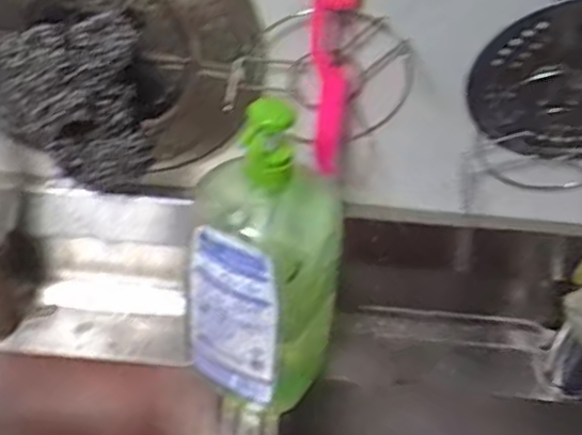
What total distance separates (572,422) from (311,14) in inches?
17.98

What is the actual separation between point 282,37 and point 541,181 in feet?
0.850

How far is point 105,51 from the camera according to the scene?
0.577 metres

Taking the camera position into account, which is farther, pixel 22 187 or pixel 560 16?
pixel 22 187

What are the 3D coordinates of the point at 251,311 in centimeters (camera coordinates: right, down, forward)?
(-3.0, 7.2, 59.6)

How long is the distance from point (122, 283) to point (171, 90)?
0.231 meters

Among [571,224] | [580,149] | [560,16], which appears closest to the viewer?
[560,16]

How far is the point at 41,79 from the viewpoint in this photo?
576 millimetres

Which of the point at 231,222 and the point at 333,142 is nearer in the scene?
the point at 231,222

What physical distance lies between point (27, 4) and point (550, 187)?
1.486ft

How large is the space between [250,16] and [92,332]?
349 mm

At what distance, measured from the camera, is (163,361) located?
2.369 ft

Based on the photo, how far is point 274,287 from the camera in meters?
0.567

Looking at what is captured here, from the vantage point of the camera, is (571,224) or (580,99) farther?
(571,224)

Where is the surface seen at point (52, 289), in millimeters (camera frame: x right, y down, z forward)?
(-240, 73, 778)

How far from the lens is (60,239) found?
2.448ft

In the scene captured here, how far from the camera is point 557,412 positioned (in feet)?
2.372

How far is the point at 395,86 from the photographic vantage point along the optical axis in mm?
599

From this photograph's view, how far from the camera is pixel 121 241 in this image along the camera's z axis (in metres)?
0.736

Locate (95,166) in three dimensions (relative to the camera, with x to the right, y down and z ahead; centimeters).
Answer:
(-16.4, -4.2, 64.7)

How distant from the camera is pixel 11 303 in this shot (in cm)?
75.8

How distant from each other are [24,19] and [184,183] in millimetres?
195

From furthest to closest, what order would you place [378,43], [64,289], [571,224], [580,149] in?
[64,289] > [571,224] > [580,149] > [378,43]
